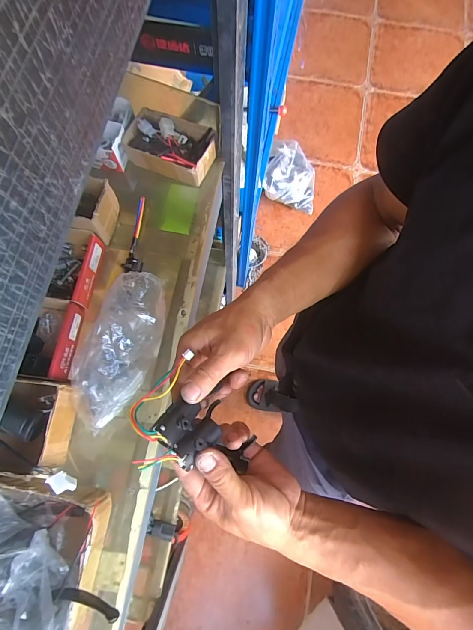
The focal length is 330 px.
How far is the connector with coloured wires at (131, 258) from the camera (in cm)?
51.5
